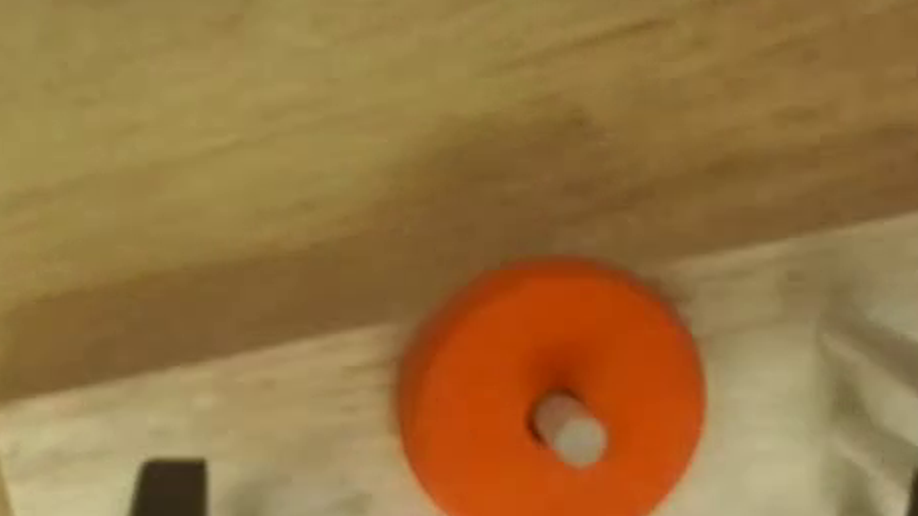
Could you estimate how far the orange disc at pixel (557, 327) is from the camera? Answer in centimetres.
18.0 centimetres.
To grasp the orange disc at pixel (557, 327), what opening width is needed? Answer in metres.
0.038 metres.
